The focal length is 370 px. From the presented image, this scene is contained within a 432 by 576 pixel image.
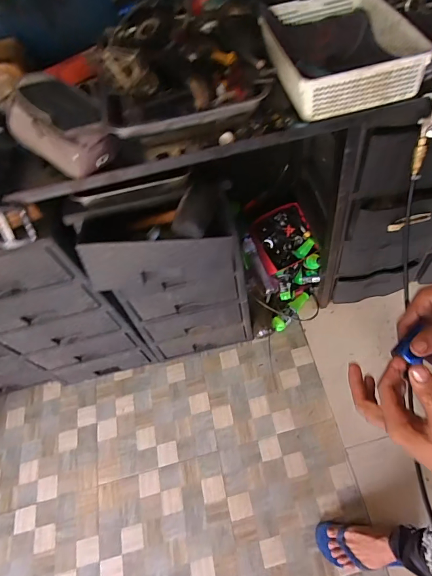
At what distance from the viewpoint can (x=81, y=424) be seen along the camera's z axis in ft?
4.439

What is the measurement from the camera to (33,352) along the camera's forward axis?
1.195 meters

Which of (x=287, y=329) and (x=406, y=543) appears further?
(x=287, y=329)

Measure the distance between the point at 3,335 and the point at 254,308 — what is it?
75.8cm

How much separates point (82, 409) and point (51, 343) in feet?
1.115

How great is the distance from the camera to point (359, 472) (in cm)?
111.1

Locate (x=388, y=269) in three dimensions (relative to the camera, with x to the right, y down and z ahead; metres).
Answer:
(0.596, -0.064, 1.193)

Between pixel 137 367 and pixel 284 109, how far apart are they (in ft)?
3.497

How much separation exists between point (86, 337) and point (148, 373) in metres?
0.326

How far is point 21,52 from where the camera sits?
0.797 meters

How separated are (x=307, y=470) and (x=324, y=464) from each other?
59 millimetres

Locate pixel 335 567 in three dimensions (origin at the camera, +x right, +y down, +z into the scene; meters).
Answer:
(0.337, 0.770, 1.008)

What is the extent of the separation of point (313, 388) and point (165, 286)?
0.639 meters

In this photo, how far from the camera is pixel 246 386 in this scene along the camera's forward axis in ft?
4.336

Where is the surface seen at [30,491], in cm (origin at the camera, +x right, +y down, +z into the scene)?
(-58.4, 65.1, 127.7)

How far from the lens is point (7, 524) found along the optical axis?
4.066 ft

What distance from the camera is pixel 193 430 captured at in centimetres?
128.0

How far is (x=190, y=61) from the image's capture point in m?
0.642

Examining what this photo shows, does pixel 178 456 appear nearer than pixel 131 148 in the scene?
No

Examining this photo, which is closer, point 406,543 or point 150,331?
point 406,543

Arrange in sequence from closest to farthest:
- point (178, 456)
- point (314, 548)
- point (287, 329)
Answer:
point (314, 548)
point (178, 456)
point (287, 329)

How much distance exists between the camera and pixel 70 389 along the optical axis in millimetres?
1427

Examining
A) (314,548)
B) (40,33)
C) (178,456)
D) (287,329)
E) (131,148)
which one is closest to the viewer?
(131,148)
